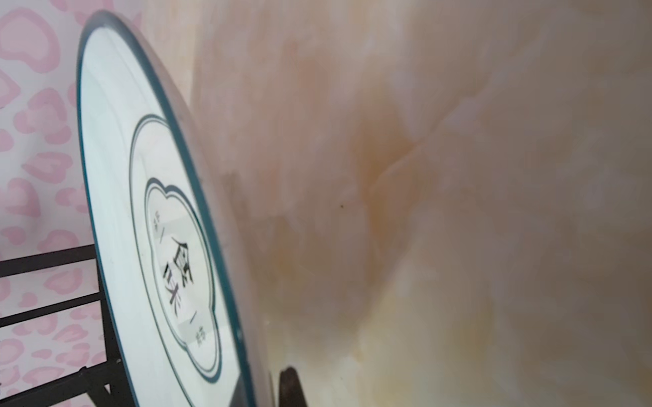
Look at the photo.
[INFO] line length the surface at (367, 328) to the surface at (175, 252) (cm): 8.6
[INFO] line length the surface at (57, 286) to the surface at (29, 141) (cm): 28.4
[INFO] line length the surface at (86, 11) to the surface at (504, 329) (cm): 51.4
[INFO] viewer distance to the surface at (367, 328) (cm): 14.8
